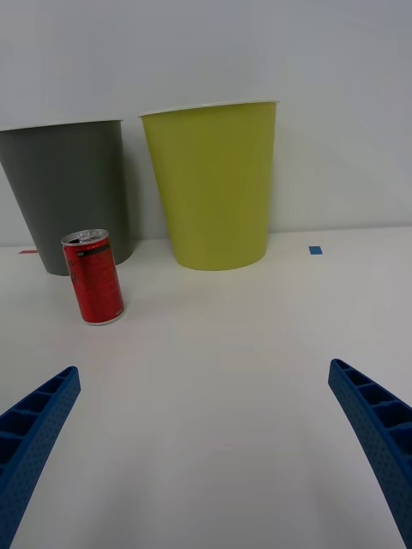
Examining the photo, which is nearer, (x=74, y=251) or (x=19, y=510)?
(x=19, y=510)

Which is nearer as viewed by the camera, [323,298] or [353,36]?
[323,298]

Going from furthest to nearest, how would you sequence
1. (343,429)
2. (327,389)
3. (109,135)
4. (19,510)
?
(109,135) > (327,389) > (343,429) > (19,510)

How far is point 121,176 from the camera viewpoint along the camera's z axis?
55.3 centimetres

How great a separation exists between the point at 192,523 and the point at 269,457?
2.52 inches

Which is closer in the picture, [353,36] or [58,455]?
[58,455]

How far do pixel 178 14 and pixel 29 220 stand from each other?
15.67 inches

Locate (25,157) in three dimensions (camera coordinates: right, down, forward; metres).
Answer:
(-0.248, -0.163, 0.461)

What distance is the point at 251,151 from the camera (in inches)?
17.45

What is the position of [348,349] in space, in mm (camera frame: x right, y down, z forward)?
(137, 71, 321)

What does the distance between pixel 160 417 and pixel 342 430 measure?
13.8cm

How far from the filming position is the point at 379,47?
510 millimetres

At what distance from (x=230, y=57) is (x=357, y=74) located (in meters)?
0.20

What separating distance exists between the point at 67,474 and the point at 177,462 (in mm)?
76

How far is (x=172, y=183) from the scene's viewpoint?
1.557ft

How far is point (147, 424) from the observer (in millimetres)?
263

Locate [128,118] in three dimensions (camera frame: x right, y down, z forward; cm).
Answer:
(-13.7, -28.1, 60.1)

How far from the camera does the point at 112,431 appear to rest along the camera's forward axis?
260mm

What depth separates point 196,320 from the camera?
0.39 m

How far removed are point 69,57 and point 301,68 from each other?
389 mm

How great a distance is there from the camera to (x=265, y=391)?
0.926 ft

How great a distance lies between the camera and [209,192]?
0.46m

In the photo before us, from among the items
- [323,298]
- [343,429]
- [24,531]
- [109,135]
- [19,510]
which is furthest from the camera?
[109,135]
